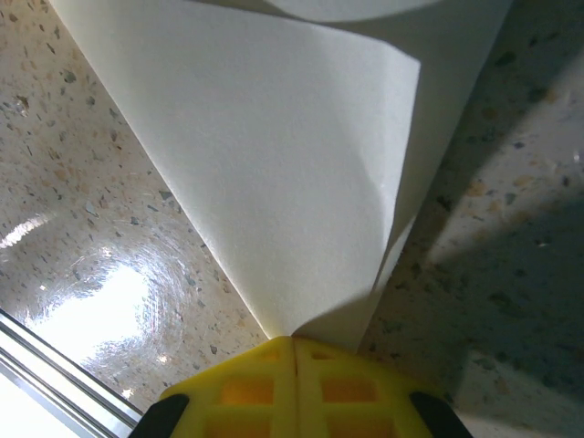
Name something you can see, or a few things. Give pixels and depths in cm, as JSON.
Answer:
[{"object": "paper", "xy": [274, 165], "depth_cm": 7.0}]

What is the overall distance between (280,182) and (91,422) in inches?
7.78

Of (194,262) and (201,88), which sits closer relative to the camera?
(201,88)

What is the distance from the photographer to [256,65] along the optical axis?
0.063m

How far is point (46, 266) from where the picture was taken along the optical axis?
0.455 feet

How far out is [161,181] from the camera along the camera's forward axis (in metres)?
0.089

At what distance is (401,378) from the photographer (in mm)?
69

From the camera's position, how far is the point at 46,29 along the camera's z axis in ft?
0.281

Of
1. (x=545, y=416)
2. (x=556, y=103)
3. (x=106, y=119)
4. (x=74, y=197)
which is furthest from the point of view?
(x=74, y=197)

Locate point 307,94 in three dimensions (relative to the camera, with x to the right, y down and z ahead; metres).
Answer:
(0.002, -0.022, 0.061)

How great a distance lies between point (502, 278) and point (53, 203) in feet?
0.424

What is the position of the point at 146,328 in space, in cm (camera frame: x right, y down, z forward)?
(-5.1, 3.7, 12.3)

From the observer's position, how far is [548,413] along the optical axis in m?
0.068

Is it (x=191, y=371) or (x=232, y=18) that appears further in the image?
(x=191, y=371)

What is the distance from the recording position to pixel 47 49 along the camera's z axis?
88 millimetres

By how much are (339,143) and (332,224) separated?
16mm

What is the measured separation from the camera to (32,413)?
234 millimetres

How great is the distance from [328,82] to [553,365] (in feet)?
0.210
